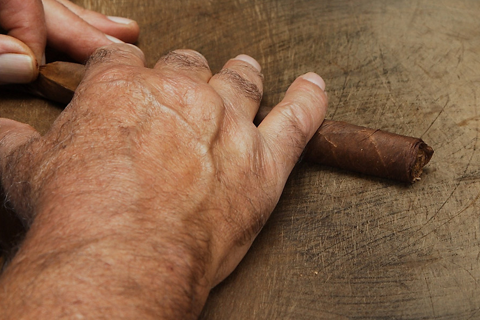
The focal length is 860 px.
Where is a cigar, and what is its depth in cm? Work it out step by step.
Pixel: (316, 151)
Opposite edges: (23, 86), (426, 162)
Size in pixels = sqrt((426 - 23)**2 + (162 - 86)**2) = 410 px
Physical size ~ 16.0 cm
Distance = focal length * physical size / size in pixels = 860 * 16.0 / 410 = 33.6 cm
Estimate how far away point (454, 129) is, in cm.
35.6
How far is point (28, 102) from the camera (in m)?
0.38
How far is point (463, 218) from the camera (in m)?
0.32
